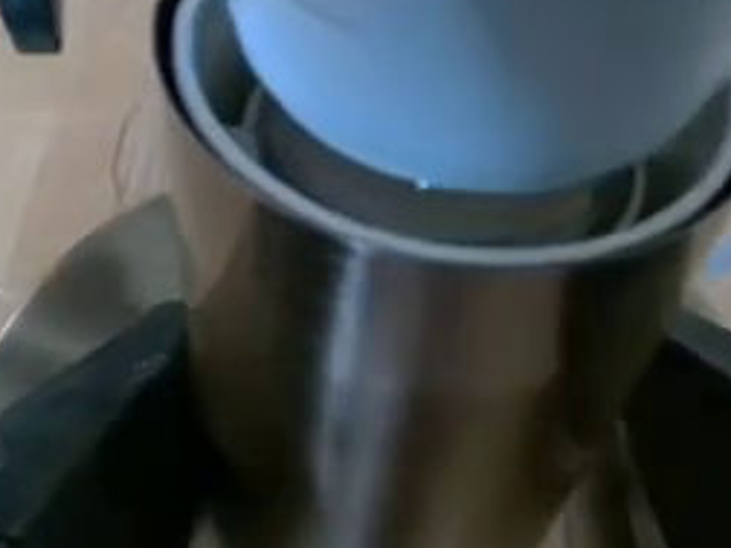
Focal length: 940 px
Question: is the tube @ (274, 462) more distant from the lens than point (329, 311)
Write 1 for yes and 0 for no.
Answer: 1

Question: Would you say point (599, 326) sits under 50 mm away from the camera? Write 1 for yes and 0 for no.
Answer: 0

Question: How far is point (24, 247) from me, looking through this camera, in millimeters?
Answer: 144 mm

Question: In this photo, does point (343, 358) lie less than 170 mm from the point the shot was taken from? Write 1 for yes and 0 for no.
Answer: 1

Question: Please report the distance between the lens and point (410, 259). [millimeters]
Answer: 61 mm

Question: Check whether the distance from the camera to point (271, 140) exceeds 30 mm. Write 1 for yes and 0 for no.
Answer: 1

